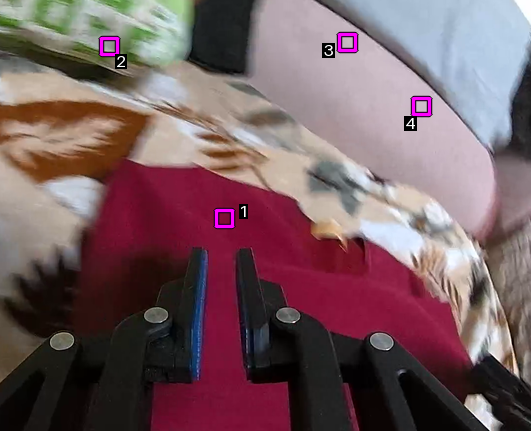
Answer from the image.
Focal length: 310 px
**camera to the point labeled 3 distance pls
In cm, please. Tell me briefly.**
The camera is 41cm from the point labeled 3.

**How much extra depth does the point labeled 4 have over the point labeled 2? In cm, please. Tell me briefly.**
Estimated 25cm.

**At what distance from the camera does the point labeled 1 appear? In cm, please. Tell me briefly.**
23cm or so.

